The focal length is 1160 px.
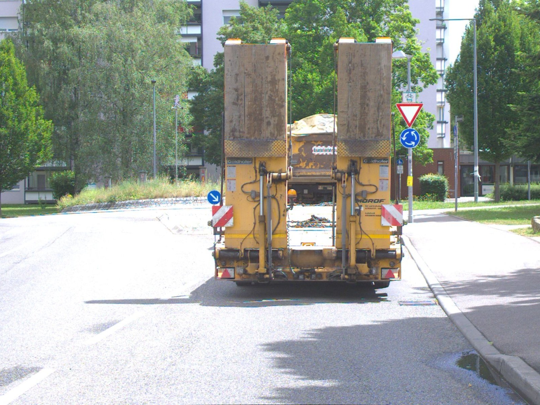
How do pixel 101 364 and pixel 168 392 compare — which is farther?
pixel 101 364

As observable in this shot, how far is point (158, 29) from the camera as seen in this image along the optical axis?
261ft

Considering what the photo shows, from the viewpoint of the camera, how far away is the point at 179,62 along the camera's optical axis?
261 ft

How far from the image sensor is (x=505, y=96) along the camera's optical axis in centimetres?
5178

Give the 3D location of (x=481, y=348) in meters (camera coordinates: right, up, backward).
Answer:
(2.06, -1.41, -11.26)

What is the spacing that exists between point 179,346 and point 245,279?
14.0ft

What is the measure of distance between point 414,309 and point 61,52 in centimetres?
6686

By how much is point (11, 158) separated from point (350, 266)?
56.4 meters

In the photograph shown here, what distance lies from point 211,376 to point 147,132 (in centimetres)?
6882

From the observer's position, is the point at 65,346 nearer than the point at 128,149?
Yes

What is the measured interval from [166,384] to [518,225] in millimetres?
24671

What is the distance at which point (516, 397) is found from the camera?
28.9 feet

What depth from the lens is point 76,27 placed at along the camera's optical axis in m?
79.5

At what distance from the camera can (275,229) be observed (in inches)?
598

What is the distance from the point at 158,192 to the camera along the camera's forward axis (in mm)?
54128

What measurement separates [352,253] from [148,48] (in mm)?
63385

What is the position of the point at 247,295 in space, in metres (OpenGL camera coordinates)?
(-0.32, -1.30, -16.35)

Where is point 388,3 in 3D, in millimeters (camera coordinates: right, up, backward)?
(8063, 13459, -78820)

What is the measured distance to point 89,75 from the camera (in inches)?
3010

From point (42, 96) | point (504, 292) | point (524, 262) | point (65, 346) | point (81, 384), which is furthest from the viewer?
point (42, 96)

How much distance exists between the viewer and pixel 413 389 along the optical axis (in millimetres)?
8970

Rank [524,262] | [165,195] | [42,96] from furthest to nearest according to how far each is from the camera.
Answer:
[42,96]
[165,195]
[524,262]
